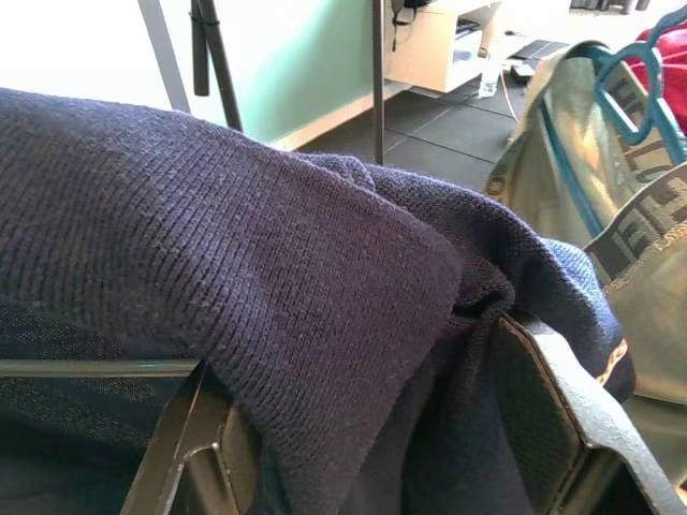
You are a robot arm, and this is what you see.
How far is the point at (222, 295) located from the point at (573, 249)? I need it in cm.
~9.6 cm.
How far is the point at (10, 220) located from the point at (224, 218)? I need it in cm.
~3.0 cm.
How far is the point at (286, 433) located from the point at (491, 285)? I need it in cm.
~5.6 cm.
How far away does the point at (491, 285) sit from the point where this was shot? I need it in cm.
~9.8 cm.
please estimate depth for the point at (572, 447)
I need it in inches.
~2.6 in.
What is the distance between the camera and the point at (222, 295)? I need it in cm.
~6.3 cm.
